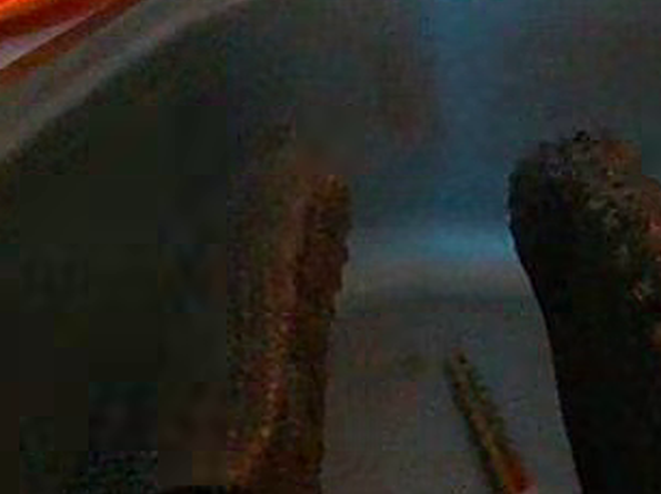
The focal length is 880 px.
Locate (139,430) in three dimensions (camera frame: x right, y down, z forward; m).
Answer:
(-0.014, 0.013, 0.064)

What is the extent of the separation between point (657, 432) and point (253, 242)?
1.41 inches

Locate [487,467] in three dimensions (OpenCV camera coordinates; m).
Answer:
(0.062, 0.087, 0.359)

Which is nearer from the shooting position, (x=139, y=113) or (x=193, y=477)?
(x=193, y=477)

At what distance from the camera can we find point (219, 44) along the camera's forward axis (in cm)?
37.1

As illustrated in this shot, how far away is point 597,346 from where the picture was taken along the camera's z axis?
0.078m

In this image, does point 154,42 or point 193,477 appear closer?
point 193,477

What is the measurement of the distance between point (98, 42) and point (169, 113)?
39 mm

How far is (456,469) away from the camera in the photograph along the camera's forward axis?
0.360m

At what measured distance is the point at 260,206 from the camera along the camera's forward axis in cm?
8.1

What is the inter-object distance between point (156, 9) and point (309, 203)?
12.14 inches

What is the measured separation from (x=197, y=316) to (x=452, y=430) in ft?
1.052

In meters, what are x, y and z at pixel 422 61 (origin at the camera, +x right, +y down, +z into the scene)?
(0.043, -0.090, 0.410)

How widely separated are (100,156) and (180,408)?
0.822ft

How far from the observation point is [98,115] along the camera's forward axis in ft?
0.989

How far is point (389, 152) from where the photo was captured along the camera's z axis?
42.6cm

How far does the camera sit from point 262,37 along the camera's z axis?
1.272 ft

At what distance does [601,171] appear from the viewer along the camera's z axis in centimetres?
8.6

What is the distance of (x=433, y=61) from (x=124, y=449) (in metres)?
0.367

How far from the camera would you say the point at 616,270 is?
0.250 ft
